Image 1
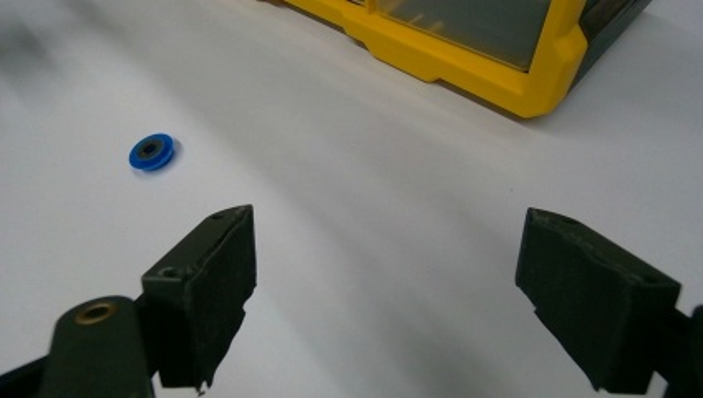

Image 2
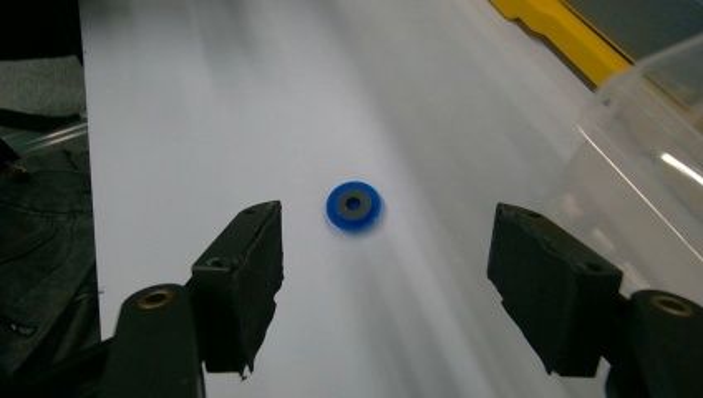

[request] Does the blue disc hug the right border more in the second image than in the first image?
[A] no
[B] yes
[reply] B
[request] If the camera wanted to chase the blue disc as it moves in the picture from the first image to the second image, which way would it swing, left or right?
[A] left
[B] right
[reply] B
